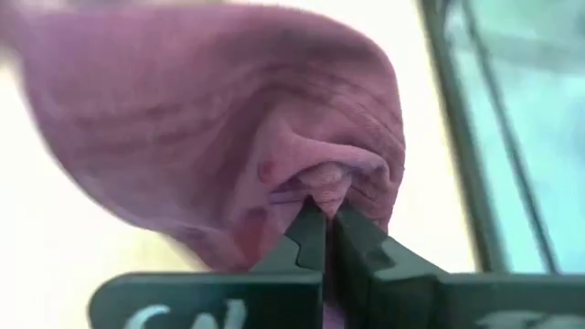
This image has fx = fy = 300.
For this image, determine the depth of the surface at (517, 221). Tell me briefly. Answer: Roughly 1557 millimetres from the viewpoint.
What's the distance to the surface at (461, 301) from the camera position? Tell me briefly. Answer: It's about 35 millimetres away.
What distance is the surface at (347, 175) from the camera at? Tell me briefly. Answer: 100 millimetres from the camera.
distance camera the surface at (525, 145)
Tell me briefly. Answer: It's roughly 1799 millimetres from the lens.
